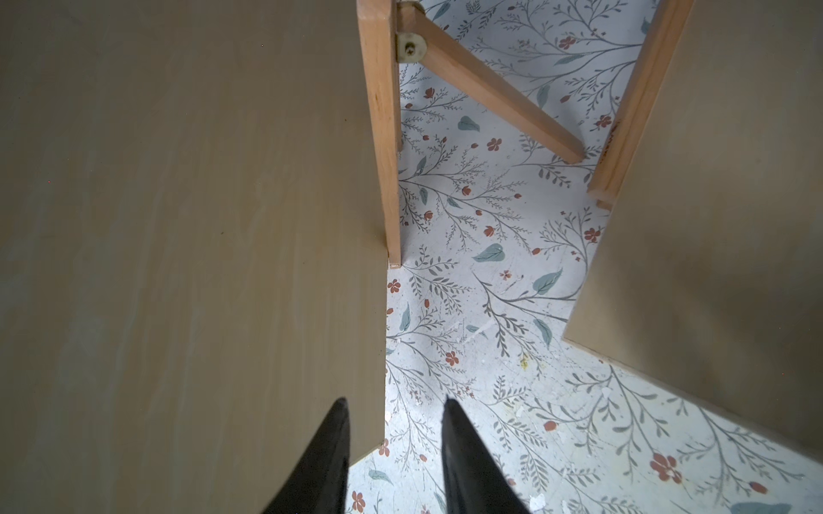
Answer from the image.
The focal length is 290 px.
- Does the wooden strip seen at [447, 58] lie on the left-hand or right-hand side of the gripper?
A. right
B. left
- A. right
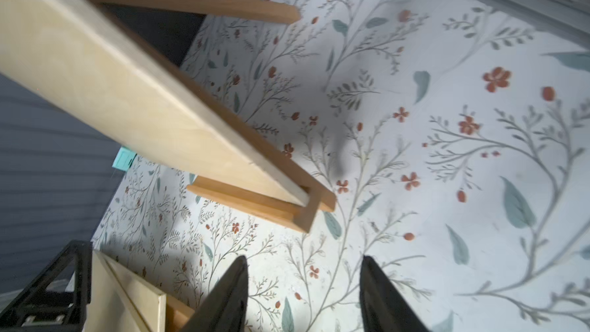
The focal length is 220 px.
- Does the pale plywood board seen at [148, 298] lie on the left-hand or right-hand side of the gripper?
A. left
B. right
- A. left
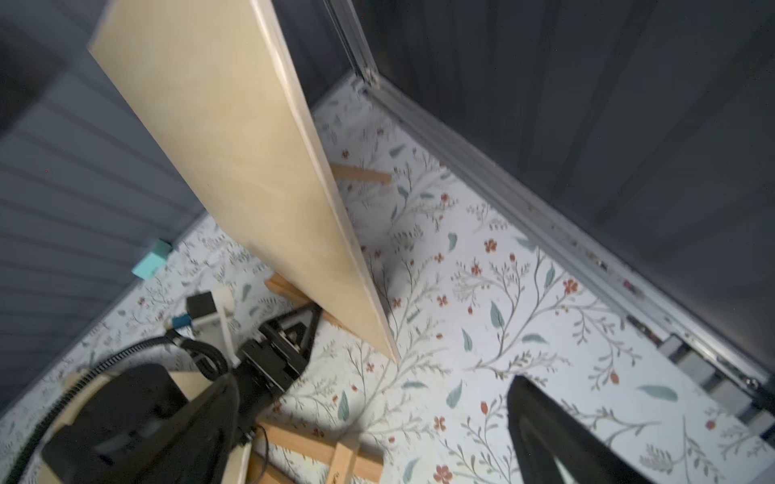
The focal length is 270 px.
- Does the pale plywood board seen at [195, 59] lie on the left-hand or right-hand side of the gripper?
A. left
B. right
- A. left
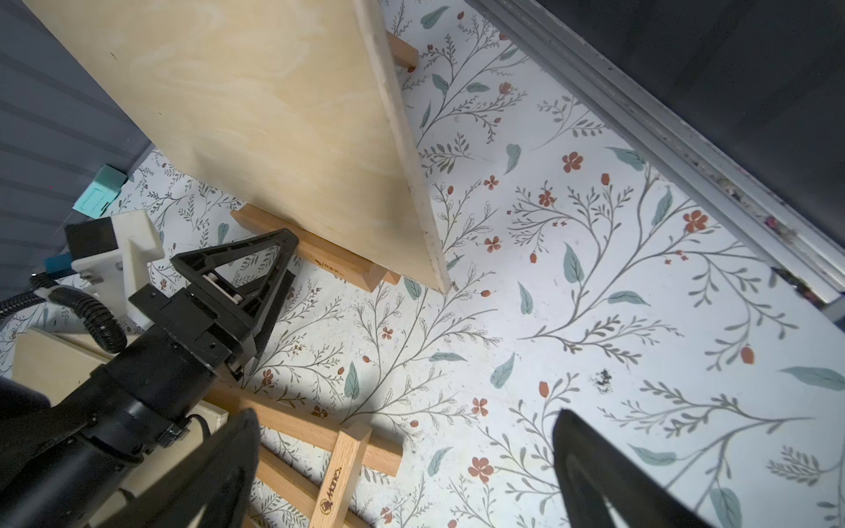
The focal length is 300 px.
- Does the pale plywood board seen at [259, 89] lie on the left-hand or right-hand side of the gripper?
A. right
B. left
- B. left
